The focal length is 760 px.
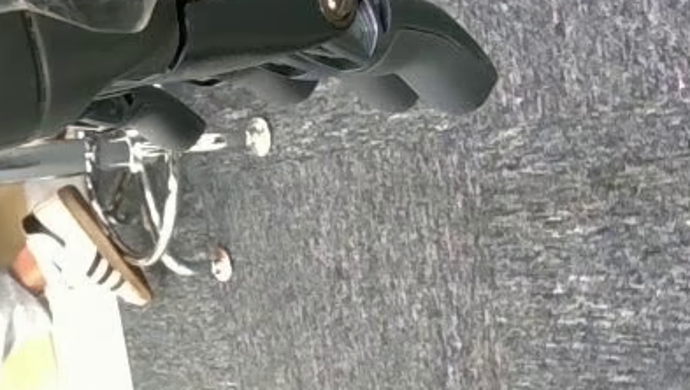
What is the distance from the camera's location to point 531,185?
720mm

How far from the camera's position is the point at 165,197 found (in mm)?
1124

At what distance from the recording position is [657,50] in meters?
0.625

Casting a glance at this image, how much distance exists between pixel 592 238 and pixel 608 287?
45 mm

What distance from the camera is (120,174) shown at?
1.166 m

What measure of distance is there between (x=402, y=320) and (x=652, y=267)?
0.298 m

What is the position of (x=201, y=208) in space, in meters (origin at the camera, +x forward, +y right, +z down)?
(1.127, -0.218, 0.021)

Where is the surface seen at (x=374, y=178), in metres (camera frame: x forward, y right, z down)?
(0.868, 0.031, -0.017)

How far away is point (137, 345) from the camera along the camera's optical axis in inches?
53.07

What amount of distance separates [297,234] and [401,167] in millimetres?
199

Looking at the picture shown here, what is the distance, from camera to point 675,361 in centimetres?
63.7

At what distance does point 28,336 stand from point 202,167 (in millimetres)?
411

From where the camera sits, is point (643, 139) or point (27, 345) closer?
point (643, 139)

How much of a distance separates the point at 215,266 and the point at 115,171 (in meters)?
0.224

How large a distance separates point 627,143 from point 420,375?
0.351 meters

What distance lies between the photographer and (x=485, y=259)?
0.769 metres

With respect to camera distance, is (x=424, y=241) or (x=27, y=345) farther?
(x=27, y=345)

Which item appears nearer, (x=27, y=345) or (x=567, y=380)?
(x=567, y=380)

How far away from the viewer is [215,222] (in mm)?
1106

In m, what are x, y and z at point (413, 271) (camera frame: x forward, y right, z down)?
(0.840, 0.073, 0.085)

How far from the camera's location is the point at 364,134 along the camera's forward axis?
86.8 cm
